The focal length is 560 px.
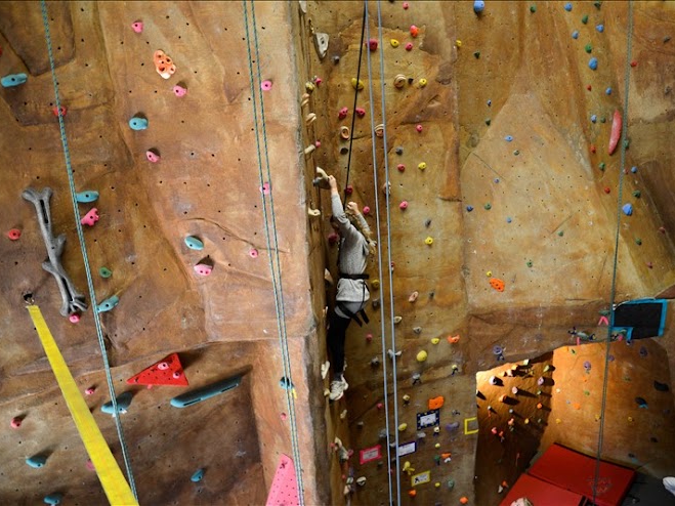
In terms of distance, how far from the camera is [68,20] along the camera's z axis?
2724 mm

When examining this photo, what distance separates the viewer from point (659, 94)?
15.4ft

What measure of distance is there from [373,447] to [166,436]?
183 cm

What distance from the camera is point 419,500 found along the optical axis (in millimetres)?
5131

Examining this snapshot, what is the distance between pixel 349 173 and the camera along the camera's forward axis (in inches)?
168

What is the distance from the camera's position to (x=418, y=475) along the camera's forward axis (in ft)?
16.5

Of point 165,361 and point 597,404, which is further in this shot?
point 597,404

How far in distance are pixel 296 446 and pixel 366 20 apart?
2.94 m

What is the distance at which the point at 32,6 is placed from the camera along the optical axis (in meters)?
2.63

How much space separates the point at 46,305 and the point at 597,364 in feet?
17.9

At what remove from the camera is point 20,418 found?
3083 mm

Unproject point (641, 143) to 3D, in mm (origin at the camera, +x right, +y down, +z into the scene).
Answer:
(2637, -945, 4809)

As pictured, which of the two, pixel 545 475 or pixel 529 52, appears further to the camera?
pixel 545 475

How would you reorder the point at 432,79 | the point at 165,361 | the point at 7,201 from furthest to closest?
the point at 432,79
the point at 165,361
the point at 7,201

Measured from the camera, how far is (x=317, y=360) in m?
3.39

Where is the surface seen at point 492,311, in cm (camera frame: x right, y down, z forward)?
(134, 51, 480)

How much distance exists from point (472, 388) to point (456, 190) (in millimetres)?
1811

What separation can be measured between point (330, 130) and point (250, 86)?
1263mm

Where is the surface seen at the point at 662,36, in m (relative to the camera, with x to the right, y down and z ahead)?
(2.67, -1.78, 4.56)

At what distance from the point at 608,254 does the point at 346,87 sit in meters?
2.76

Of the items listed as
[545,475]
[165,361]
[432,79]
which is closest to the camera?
[165,361]

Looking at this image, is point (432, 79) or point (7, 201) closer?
point (7, 201)

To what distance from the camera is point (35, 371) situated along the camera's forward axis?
293 centimetres
